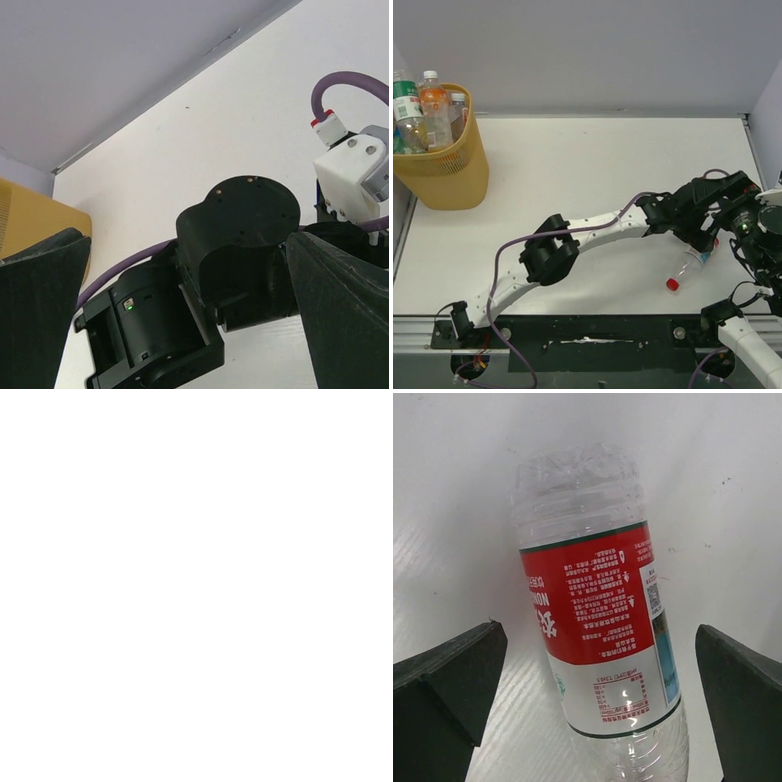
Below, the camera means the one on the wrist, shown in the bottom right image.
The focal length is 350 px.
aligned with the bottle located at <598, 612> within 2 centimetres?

yes

